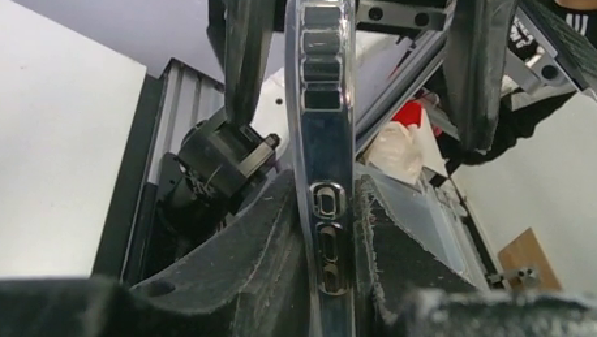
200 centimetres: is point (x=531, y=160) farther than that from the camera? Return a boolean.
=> true
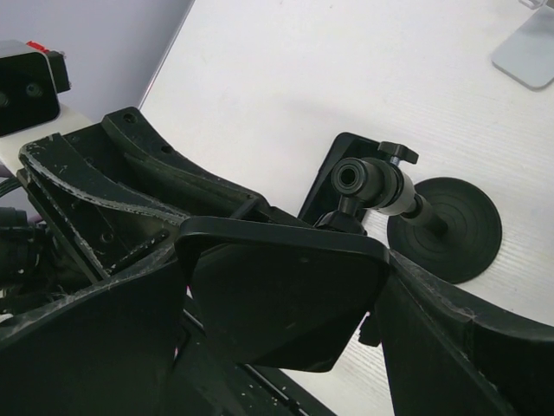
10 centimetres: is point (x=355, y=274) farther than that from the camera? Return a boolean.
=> true
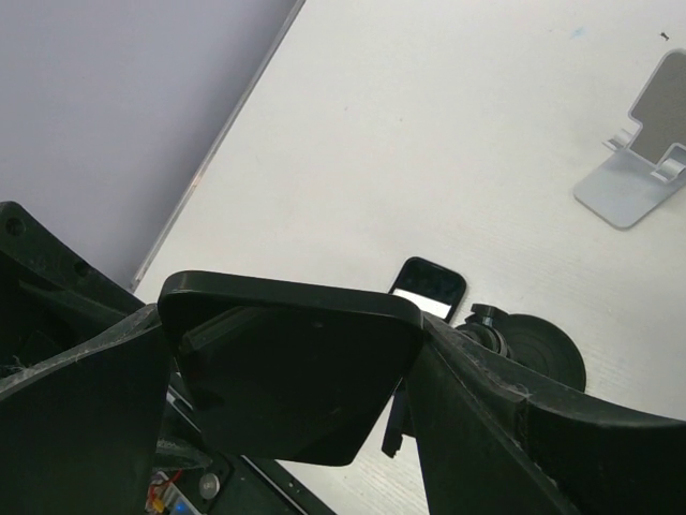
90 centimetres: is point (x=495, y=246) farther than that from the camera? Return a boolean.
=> false
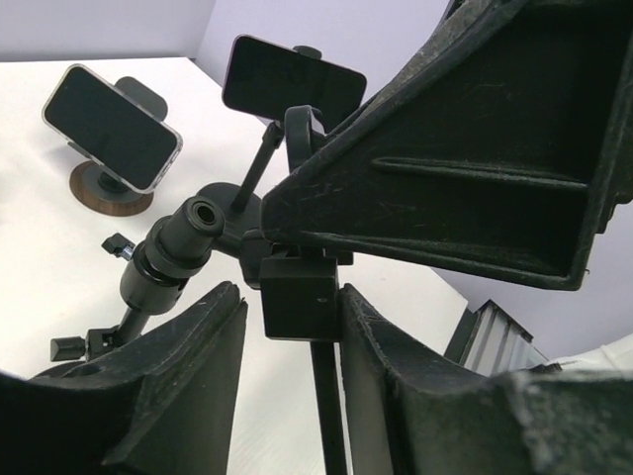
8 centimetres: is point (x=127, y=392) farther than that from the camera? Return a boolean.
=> false
